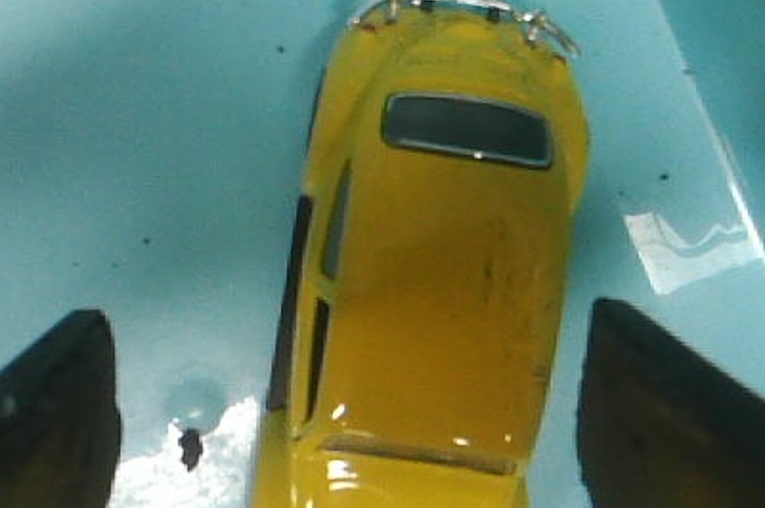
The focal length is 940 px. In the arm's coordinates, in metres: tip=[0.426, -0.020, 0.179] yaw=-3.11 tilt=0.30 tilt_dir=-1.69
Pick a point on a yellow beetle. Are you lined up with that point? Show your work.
Yellow beetle: pixel (444, 178)
Going straight down, the gripper lands at: (334, 378)
Offset right in the picture ≈ 0.015 m
Offset up in the picture ≈ 0.029 m
Picture right, in the arm's axes = (cos(yaw), sin(yaw)) = (cos(-3.11), sin(-3.11)) = (-1.000, -0.032)
Picture up, in the arm's axes = (-sin(yaw), cos(yaw)) = (0.032, -1.000)
Move = offset right * picture right + offset up * picture up = 0.015 * (-1.000, -0.032) + 0.029 * (0.032, -1.000) = (-0.014, -0.029) m
Target = tip + move = (0.426, -0.020) + (-0.014, -0.029) = (0.412, -0.049) m
Length of the move = sqrt((-0.014)^2 + (-0.029)^2) = 0.032 m
Lined up (within 0.02 m)? 0.032 >= 0.02, so no
